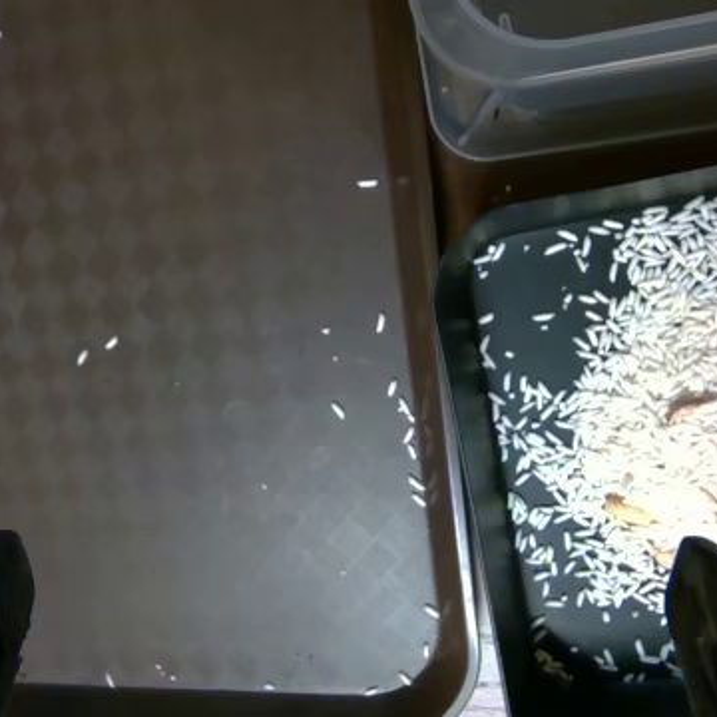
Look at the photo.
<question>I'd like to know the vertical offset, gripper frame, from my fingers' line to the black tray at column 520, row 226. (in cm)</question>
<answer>up: 2.3 cm</answer>
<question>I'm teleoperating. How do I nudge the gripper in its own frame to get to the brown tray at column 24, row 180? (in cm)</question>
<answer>left: 12.0 cm; up: 3.1 cm; forward: 17.4 cm</answer>
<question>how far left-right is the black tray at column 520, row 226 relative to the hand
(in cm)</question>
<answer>right: 5.7 cm</answer>
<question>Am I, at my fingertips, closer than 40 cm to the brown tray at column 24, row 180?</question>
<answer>yes</answer>
